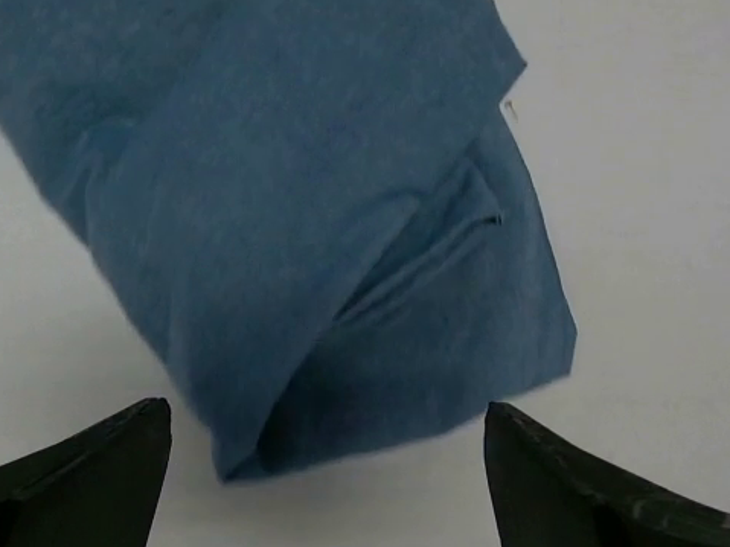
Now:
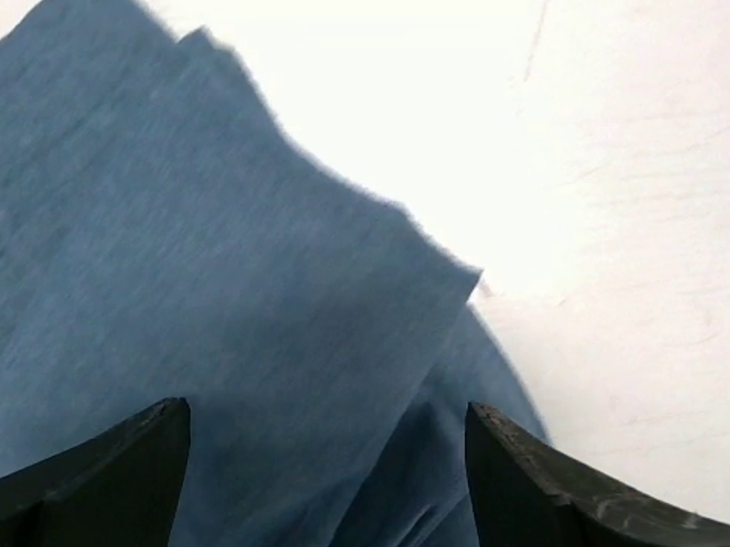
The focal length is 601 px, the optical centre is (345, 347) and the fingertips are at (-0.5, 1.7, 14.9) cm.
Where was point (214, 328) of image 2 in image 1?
[346, 66]
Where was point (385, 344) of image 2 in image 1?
[461, 93]
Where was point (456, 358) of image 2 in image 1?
[491, 150]
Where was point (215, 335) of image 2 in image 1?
[346, 70]
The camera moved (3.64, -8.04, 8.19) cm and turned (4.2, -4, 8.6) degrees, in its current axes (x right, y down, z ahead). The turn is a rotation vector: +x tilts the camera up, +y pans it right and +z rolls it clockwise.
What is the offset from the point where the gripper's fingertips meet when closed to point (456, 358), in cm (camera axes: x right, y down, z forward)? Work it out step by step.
Same point in image 1: (491, 150)
Lens distortion: small
With the camera's turn undone = (491, 150) rotated by (-4.2, 4, -8.6) degrees = (504, 172)
Shift in y = 172 - 358 = -186 px
Pixels from centre = 172 - 347 = -175 px
Depth = (focal length × move down - pixels from centre × move ahead) / shift = (601 × (-8.04) - (-175) × 8.19) / (-186) = (-4832.04 - (-1433.25)) / (-186) = -3398.79 / (-186) = 18.3 cm
Right of the camera = (x - centre x) × depth / focal length = (456 - 345) × 18.3 / 601 = 3.4 cm
Down from the camera = (y - centre y) × depth / focal length = (358 - 347) × 18.3 / 601 = 0.3 cm
Offset = (right, down, depth) - fingertips = (3.4, 0.3, 18.3) - (-0.5, 1.7, 14.9) = (3.9, -1.4, 3.4) cm
If I closed now, would that point be between the fingertips? no
